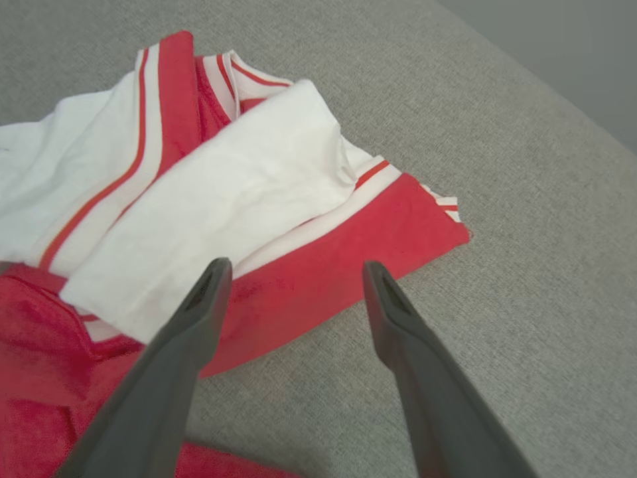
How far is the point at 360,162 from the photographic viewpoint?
0.541 ft

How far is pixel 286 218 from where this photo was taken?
13.9cm

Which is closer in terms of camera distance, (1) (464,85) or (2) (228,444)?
(2) (228,444)

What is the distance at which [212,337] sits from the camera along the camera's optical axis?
0.09 m

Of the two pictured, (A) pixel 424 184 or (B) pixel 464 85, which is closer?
(A) pixel 424 184

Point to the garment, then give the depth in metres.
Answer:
(233, 198), 0.129 metres

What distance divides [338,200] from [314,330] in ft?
0.21

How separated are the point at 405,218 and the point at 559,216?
114 millimetres

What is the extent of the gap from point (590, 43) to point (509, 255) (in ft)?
1.16

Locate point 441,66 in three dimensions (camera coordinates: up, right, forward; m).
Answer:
(0.115, 0.081, 0.223)

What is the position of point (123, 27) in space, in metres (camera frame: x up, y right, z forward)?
(0.128, -0.117, 0.182)

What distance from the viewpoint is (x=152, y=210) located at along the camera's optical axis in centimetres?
11.8

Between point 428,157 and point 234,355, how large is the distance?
153 mm

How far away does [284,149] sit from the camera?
140 millimetres

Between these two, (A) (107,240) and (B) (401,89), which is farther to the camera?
(B) (401,89)

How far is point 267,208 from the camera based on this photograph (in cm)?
13.6

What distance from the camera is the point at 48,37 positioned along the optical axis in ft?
0.57

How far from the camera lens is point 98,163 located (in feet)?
0.46
